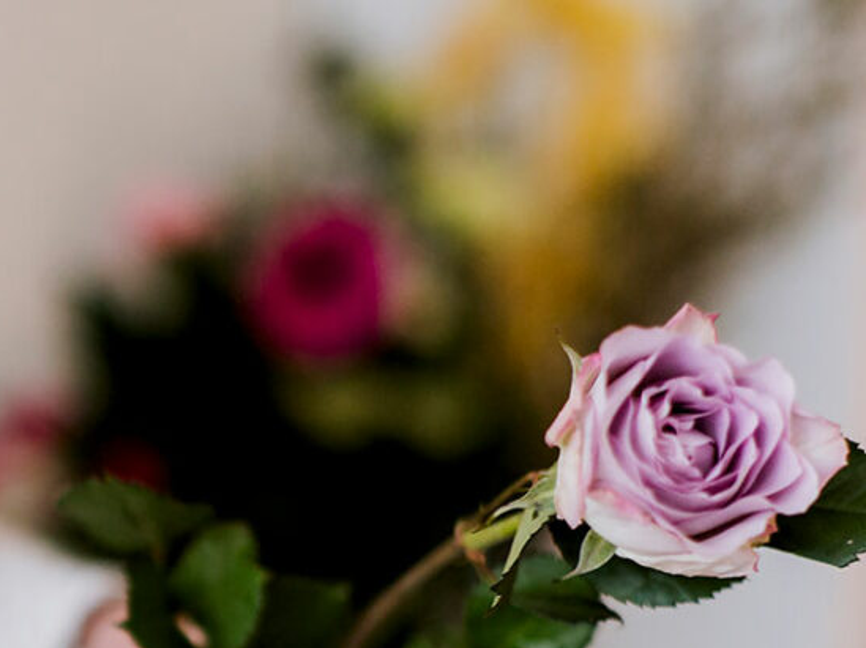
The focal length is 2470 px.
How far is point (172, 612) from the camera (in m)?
0.682
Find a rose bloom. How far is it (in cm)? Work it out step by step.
Location: (688, 450)
Opposite edges: (556, 418), (827, 481)
Size in pixels = √((827 - 556)² + (481 - 418)²) = 278 px
Real size ≈ 6.0 cm
Depth = focal length · real size / size in pixels = 2470 · 6.0 / 278 = 53.3 cm
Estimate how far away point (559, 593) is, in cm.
61.1
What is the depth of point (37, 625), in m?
0.884
